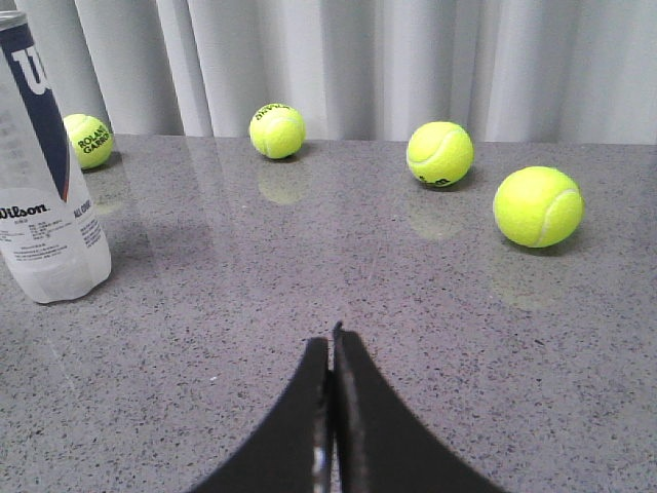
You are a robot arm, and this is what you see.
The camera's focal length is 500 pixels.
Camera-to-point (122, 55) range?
0.705 m
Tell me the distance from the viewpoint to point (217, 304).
0.392 m
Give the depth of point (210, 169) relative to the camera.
0.620 m
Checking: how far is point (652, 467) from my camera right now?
0.255 m
